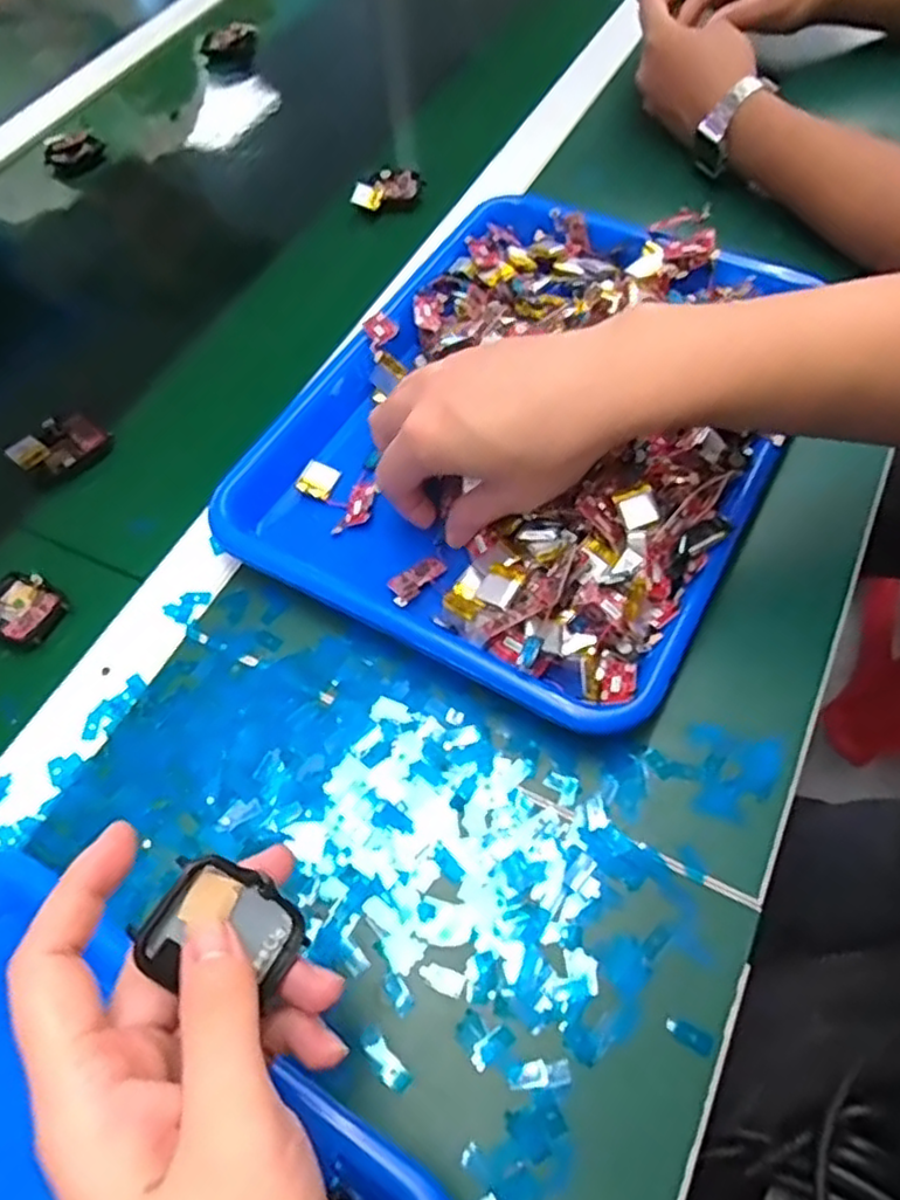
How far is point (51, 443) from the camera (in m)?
0.456
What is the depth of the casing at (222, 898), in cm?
23.4
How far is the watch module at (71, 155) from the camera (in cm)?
65.1
